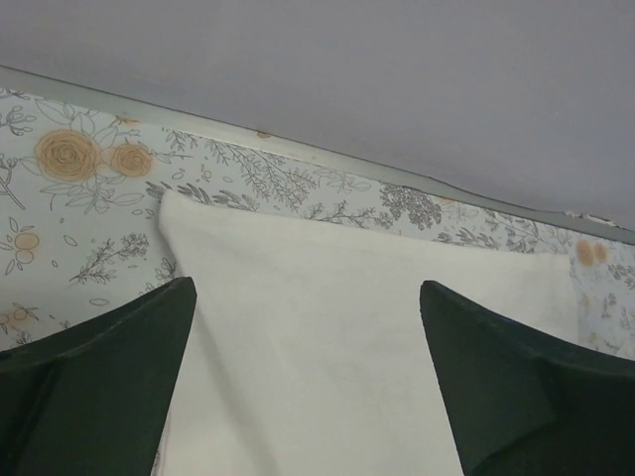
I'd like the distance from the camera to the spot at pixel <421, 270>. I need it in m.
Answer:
roughly 0.390 m
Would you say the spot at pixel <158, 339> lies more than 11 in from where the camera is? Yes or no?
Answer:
no
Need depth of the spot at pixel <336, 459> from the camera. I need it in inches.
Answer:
roughly 12.1 in
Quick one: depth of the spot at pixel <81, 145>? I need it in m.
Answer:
roughly 0.275 m
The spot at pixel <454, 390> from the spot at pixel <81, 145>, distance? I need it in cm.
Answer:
roughly 28.5 cm
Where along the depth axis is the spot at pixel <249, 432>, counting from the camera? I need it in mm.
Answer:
roughly 283 mm
